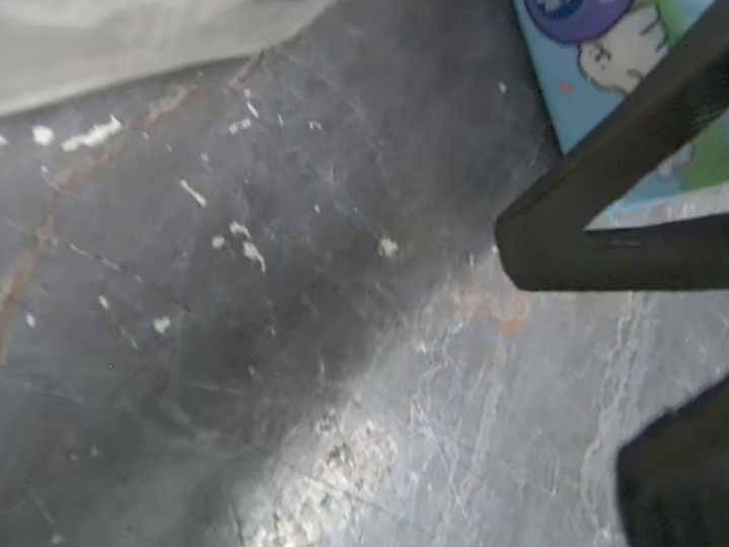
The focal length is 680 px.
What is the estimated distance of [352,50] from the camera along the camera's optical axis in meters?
0.19

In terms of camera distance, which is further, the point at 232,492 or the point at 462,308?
the point at 462,308

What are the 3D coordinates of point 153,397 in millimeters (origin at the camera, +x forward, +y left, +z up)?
(143, 44, -23)

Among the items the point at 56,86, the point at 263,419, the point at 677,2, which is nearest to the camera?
the point at 56,86

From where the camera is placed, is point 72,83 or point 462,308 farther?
point 462,308

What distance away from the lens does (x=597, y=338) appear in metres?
0.22

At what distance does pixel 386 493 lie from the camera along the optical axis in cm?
17.0

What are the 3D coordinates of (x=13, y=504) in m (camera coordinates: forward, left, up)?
(0.127, 0.065, -0.039)

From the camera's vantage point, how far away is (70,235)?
0.14 m

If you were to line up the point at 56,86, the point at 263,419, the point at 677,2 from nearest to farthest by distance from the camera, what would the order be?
the point at 56,86 → the point at 263,419 → the point at 677,2

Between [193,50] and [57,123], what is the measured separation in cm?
3.3

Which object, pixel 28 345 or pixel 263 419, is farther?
pixel 263 419

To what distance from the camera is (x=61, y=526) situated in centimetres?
13.1

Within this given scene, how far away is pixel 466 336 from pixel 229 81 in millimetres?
90

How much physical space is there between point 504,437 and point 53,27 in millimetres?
147

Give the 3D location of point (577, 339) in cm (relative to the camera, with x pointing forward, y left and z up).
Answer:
(21.4, -6.4, -1.7)

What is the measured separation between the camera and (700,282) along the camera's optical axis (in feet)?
0.48

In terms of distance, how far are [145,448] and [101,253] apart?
3.8 centimetres

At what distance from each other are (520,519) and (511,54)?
0.13 meters

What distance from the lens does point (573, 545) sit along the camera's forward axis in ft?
0.66

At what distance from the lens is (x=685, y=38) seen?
13.4 centimetres

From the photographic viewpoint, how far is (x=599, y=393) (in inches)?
8.47

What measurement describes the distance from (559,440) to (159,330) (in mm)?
118
